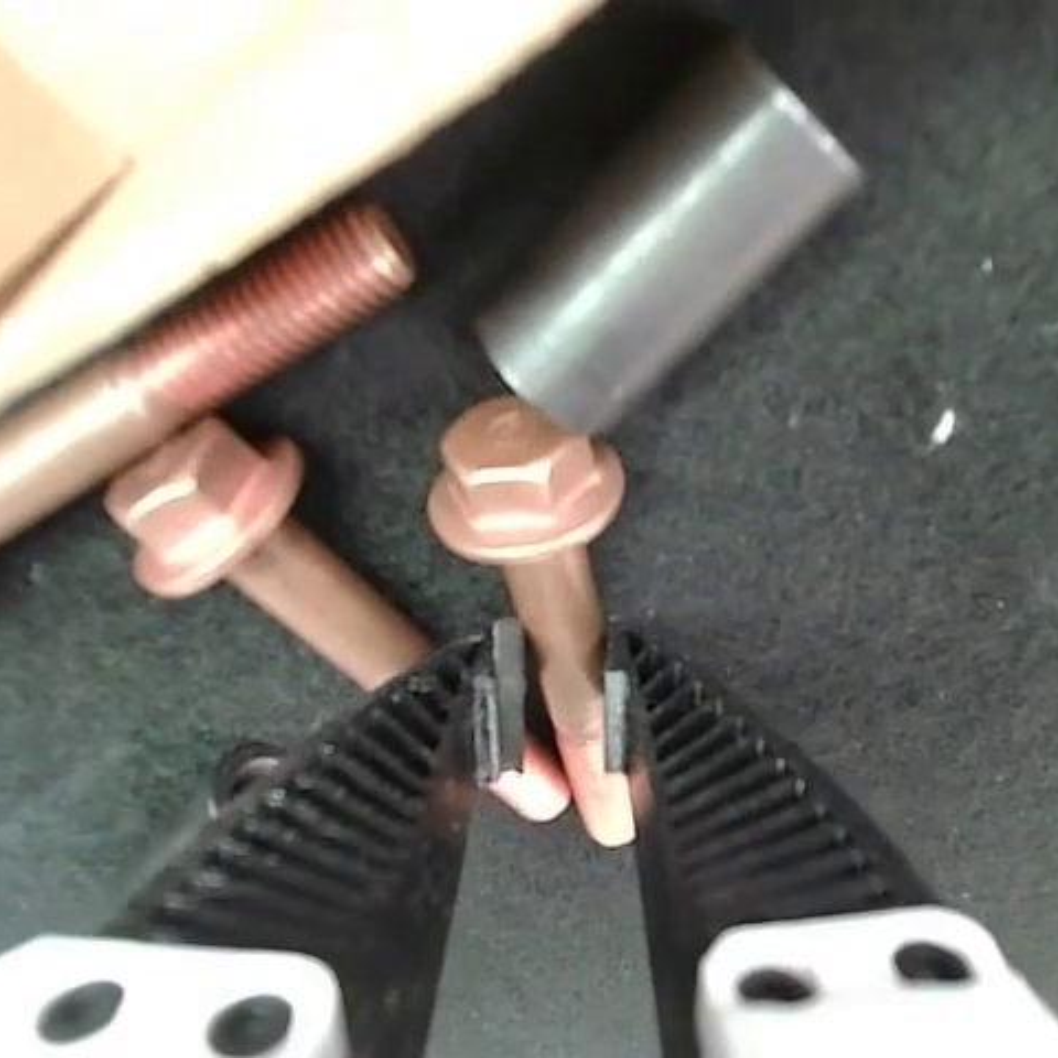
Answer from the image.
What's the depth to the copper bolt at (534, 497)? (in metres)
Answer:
About 0.099 metres from the camera.
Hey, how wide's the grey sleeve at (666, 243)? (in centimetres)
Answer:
Around 1.7 centimetres, I'd say.
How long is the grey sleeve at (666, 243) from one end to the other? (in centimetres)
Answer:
3.6 centimetres, roughly.
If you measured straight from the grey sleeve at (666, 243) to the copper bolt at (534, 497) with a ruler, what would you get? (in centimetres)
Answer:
roughly 2.8 centimetres
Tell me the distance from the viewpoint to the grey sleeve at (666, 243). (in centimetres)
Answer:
The grey sleeve at (666, 243) sits about 8.8 centimetres away.
